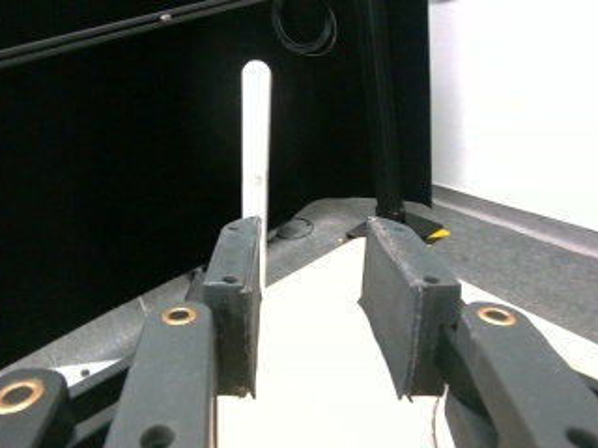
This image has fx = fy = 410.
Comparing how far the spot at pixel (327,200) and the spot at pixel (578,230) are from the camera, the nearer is the spot at pixel (578,230).
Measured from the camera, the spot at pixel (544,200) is one hundred fifty-two centimetres away.
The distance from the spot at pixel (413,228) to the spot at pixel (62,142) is one hundred thirty-six centimetres.
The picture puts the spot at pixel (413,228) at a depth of one hundred seventy-seven centimetres.
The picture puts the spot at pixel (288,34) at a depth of one hundred forty-three centimetres.
